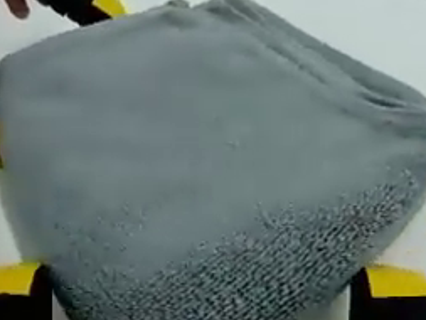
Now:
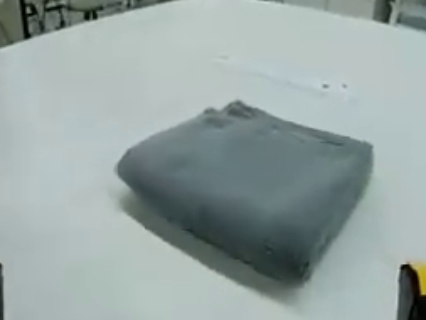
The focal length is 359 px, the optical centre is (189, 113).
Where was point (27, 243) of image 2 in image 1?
out of view
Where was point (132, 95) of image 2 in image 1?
out of view
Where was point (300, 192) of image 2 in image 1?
[401, 127]
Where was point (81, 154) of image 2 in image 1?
hidden
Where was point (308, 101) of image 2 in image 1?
[419, 7]
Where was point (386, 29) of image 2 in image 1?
out of view
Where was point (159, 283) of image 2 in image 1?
hidden
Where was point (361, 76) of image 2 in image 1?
out of view
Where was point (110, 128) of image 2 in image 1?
out of view
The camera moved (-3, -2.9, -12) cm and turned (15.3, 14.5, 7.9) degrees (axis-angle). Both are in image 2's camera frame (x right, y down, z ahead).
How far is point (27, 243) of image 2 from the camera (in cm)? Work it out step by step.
Same point in image 1: out of view, so can't triangulate
Depth ≈ 26.9 cm
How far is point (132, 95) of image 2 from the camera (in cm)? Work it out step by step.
Same point in image 1: out of view, so can't triangulate
Depth ≈ 52.4 cm
